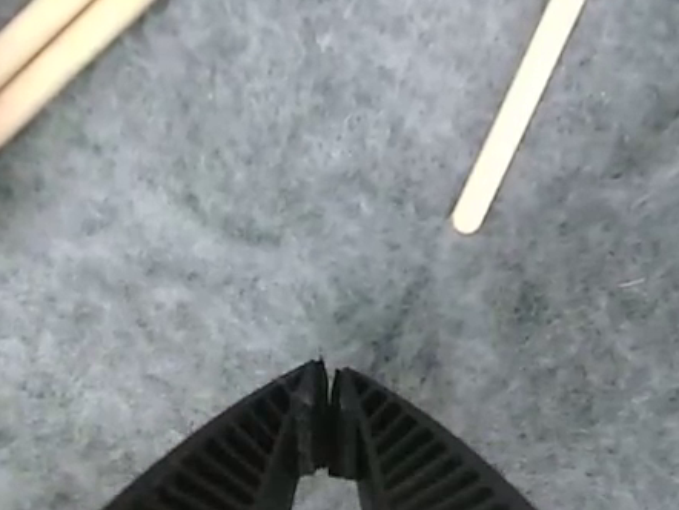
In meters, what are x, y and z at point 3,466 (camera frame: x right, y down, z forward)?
(-0.062, 0.039, 0.131)

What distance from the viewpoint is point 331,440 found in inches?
4.66

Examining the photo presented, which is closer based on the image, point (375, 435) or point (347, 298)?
point (375, 435)

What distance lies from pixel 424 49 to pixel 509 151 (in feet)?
0.078

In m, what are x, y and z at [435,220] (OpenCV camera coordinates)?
(0.018, -0.007, 0.129)

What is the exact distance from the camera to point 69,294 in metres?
0.127

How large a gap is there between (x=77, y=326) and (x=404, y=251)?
0.200 ft

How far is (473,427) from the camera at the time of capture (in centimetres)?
13.7

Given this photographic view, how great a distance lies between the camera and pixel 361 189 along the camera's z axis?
0.419 feet

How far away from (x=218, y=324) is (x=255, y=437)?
27mm

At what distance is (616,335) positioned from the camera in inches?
5.35

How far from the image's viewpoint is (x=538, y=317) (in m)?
0.134

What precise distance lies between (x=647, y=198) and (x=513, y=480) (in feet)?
0.205

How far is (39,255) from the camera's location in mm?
125

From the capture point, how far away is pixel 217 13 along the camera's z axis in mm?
121

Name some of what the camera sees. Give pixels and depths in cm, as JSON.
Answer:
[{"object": "loose chopstick", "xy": [539, 66], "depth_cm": 12.5}]
